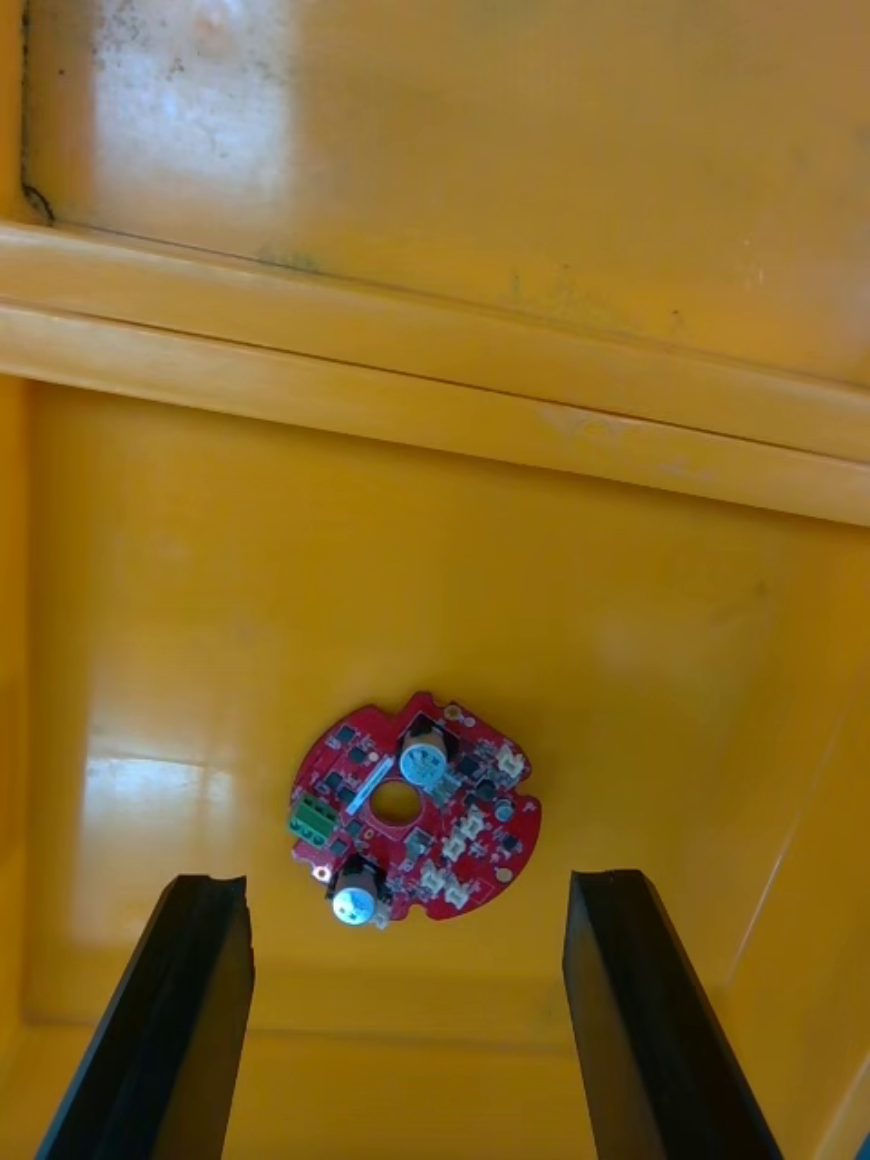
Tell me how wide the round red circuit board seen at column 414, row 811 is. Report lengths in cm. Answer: ~9.1 cm
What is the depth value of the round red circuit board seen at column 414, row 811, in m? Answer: ~0.266 m
